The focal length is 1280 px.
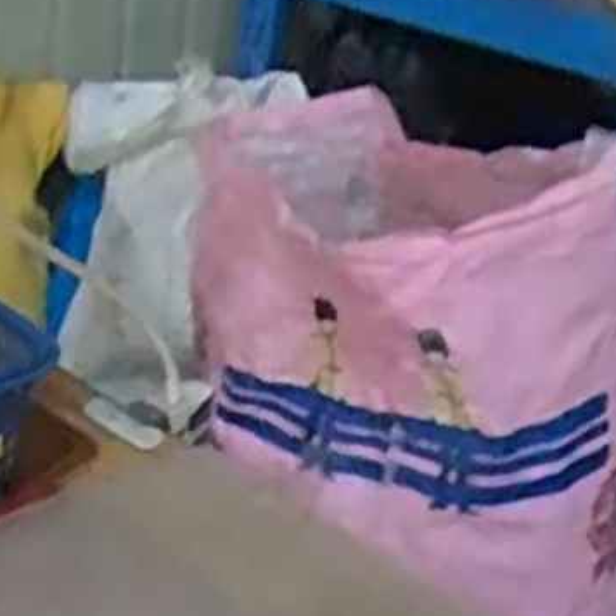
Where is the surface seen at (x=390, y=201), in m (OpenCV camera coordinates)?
(0.067, -0.087, 1.084)

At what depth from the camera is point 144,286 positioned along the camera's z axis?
1.182 m

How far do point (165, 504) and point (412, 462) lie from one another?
0.527 ft

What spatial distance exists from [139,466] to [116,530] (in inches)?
4.62

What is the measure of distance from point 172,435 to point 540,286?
0.331 m

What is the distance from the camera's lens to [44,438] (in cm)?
98.5

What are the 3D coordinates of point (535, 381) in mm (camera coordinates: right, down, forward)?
(133, 44, 769)

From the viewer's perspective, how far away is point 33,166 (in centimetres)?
127.7

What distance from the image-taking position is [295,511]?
33.03 inches

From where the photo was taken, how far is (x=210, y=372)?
38.08 inches

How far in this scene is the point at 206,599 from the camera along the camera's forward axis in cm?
72.4

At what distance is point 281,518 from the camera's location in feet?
2.683

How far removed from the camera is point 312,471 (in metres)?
0.864

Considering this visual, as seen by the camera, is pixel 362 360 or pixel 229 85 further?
pixel 229 85

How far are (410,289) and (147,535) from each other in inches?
8.50

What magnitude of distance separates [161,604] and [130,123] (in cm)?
58.8

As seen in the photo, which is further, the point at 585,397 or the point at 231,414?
the point at 231,414

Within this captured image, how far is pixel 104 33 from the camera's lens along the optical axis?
4.450ft

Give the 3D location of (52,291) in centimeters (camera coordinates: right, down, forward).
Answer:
(-25.6, -1.7, 128.0)

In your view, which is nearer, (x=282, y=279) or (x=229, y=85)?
(x=282, y=279)

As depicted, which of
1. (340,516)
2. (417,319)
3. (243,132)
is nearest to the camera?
(417,319)

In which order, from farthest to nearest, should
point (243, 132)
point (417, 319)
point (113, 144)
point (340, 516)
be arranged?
point (113, 144)
point (243, 132)
point (340, 516)
point (417, 319)

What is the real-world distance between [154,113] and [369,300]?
1.657ft
